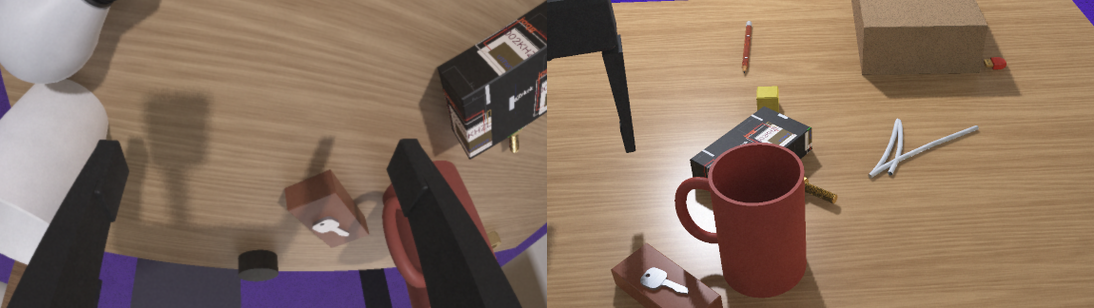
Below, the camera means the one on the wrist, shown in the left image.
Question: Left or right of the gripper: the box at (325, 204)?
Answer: right

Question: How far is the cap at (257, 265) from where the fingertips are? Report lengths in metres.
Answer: about 0.232 m

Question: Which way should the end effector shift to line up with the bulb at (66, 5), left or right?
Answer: left

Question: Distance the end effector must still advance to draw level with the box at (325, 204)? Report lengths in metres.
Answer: about 0.047 m

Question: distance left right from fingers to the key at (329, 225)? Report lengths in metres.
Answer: right: 0.066 m

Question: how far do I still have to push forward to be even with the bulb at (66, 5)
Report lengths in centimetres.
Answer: about 1.8 cm

